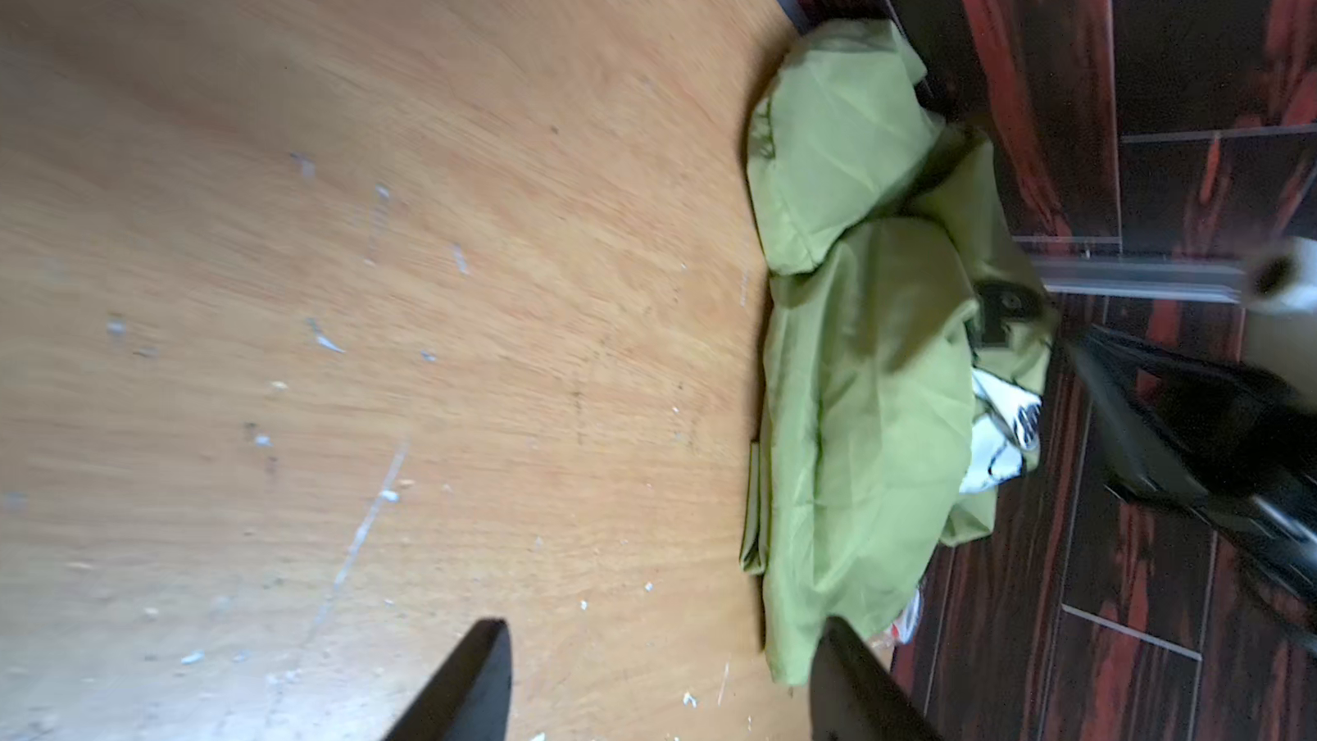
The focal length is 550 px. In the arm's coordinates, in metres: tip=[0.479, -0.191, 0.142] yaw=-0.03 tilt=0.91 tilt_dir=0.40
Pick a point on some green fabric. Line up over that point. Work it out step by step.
Green fabric: at (874, 189)
Going straight down, the gripper lands at: (341, 469)
Error right in the image ≈ 0.288 m
Error up in the image ≈ 0.102 m
Image right, in the arm's axes = (cos(yaw), sin(yaw)) = (cos(-0.03), sin(-0.03)) = (1.000, -0.030)
Image up, in the arm's axes = (-sin(yaw), cos(yaw)) = (0.030, 1.000)
Move = error right × image right + error up × image up = 0.288 × (1.000, -0.030) + 0.102 × (0.030, 1.000) = (0.291, 0.093) m
New position = tip + move = (0.479, -0.191) + (0.291, 0.093) = (0.770, -0.098) m
Distance to move = √(0.291² + 0.093²) = 0.305 m
Lined up to begin with (within 0.02 m)? 0.305 ≥ 0.02, so no
